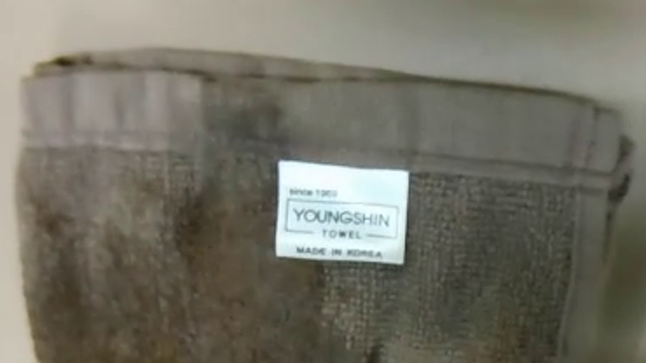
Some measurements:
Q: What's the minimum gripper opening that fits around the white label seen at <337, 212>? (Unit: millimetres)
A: About 31 millimetres.
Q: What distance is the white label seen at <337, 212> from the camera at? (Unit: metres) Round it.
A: It's roughly 0.15 metres from the lens.
